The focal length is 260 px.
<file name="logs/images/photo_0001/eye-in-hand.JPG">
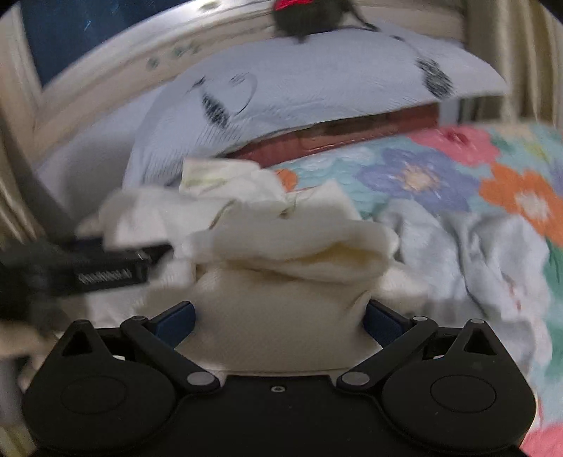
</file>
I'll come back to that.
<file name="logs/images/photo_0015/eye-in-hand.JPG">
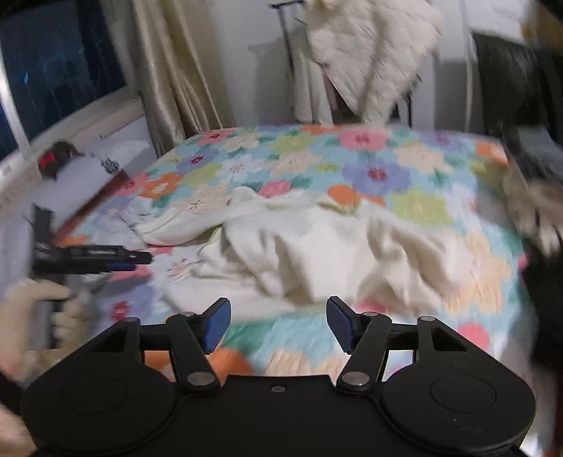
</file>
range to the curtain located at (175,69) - 94 cm
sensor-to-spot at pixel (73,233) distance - 65 cm
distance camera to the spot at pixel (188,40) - 90 cm
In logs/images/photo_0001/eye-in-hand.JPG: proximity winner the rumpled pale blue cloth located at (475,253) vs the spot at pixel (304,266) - the spot at pixel (304,266)
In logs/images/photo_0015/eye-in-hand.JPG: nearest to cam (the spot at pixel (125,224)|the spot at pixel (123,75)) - the spot at pixel (125,224)
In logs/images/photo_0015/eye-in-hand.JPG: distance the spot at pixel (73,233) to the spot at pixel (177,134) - 71 cm
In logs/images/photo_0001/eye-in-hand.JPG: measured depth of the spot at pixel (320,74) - 31 cm
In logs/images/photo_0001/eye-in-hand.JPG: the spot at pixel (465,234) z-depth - 19 cm
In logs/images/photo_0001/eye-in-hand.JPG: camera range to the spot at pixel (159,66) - 50 cm
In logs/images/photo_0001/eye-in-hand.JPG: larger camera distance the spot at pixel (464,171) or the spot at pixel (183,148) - the spot at pixel (183,148)
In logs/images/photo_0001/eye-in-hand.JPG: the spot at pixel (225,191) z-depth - 32 cm
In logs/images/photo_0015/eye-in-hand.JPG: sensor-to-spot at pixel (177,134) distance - 113 cm
